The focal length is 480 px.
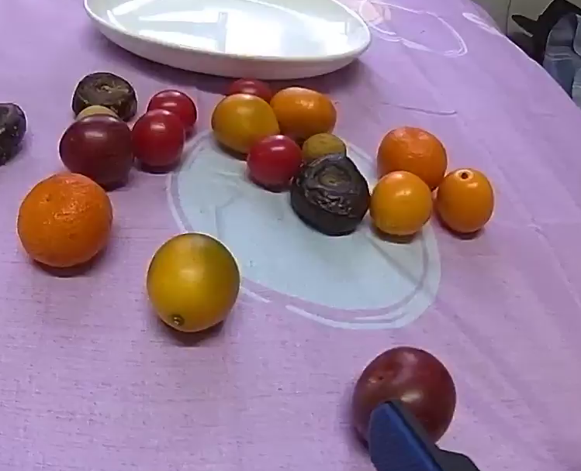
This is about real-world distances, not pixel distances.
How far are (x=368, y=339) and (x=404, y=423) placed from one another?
115 millimetres

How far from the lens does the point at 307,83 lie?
376mm

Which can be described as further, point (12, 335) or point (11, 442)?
point (12, 335)

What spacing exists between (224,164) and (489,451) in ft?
0.690

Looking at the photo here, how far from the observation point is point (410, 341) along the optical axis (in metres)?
0.220

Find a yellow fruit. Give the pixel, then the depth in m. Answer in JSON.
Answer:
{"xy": [193, 280], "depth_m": 0.177}

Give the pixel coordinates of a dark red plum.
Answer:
[404,393]

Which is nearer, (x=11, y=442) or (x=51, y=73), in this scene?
(x=11, y=442)

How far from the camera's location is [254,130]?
27.3cm

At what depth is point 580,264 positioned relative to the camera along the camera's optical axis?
306 mm

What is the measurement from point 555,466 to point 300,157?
0.700 feet

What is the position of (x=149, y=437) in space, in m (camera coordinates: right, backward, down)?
(-0.049, -0.157, 0.074)

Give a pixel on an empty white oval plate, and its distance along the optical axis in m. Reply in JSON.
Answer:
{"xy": [226, 22], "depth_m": 0.425}

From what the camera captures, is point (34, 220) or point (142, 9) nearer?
point (34, 220)

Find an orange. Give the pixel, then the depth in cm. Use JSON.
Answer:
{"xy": [65, 220], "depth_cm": 18.4}

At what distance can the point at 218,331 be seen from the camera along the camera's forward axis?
0.647ft

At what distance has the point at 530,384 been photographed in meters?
0.220

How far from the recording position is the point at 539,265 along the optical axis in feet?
0.953

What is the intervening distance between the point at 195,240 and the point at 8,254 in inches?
3.70

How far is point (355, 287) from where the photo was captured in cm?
23.5

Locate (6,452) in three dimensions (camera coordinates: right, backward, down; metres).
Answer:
(-0.098, -0.135, 0.079)
